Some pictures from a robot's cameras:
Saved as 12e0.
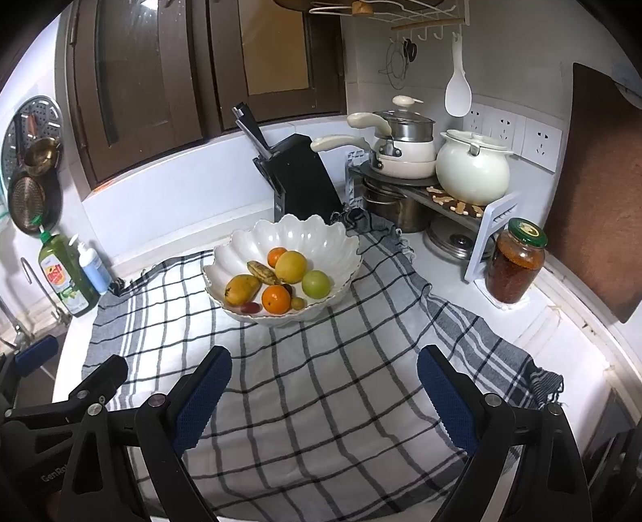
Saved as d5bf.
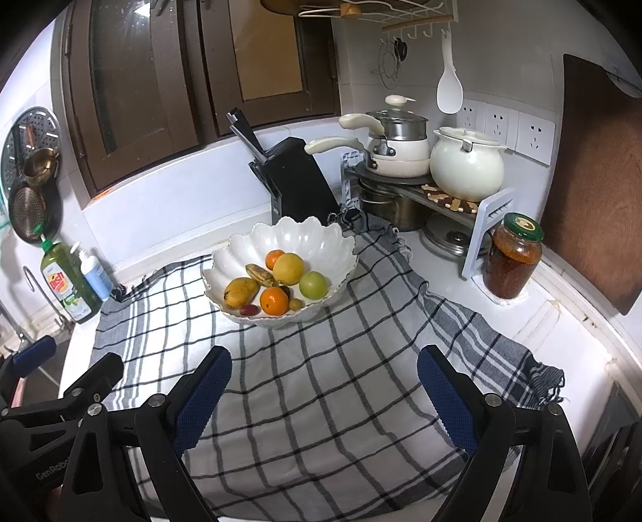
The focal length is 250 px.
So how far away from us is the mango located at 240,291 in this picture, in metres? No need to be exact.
0.42
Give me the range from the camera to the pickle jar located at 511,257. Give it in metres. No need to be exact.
0.33
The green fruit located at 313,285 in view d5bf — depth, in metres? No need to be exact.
0.41
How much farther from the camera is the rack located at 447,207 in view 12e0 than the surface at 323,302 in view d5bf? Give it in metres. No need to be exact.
0.06
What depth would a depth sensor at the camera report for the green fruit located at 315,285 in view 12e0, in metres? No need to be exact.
0.41
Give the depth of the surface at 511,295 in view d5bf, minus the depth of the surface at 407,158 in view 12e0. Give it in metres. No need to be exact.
-0.12
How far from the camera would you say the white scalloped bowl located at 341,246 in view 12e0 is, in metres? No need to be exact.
0.49
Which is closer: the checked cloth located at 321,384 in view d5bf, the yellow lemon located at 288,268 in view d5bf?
checked cloth
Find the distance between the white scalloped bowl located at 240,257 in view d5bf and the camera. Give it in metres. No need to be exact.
0.52
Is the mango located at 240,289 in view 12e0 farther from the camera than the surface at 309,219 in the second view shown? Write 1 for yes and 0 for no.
0
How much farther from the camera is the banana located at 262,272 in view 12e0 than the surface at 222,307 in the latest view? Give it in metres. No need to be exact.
0.08
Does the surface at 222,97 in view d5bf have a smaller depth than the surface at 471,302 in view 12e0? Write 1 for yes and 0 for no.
0
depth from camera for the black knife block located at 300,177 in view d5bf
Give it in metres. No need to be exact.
0.54
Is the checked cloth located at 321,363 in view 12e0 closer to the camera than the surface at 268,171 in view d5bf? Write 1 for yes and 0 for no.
1
